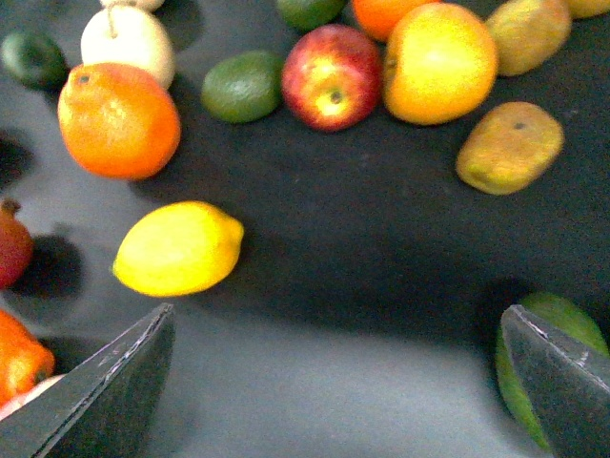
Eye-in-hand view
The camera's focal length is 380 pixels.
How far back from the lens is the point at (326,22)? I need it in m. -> 0.379
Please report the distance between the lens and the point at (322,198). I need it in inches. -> 12.9
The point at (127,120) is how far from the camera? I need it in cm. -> 29.9
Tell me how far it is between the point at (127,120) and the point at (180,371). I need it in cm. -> 20.0
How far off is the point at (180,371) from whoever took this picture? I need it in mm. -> 287
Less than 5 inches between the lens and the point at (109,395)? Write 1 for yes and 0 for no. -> 1
